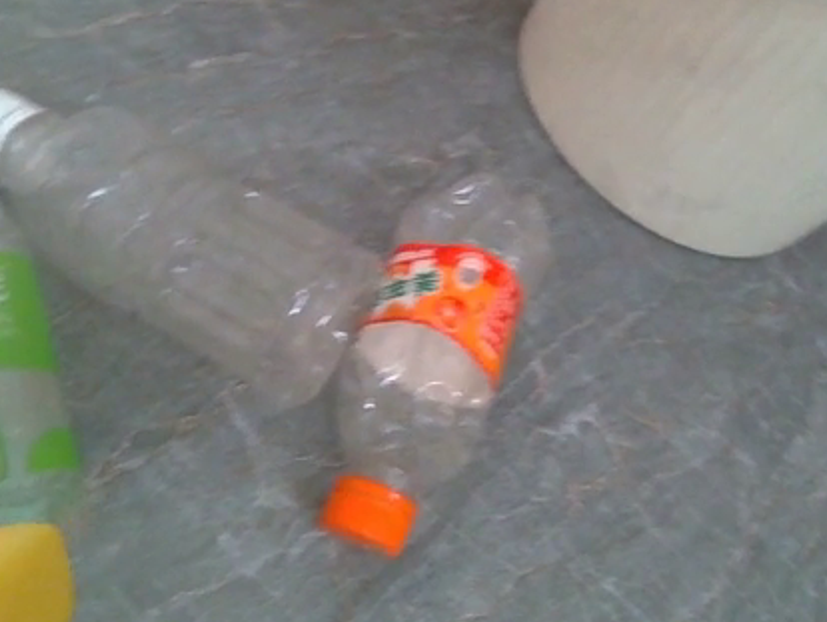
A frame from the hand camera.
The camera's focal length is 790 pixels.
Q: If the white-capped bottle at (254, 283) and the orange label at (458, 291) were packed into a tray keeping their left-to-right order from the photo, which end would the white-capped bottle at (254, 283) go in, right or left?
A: left
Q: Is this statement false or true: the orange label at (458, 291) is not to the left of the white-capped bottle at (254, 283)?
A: true
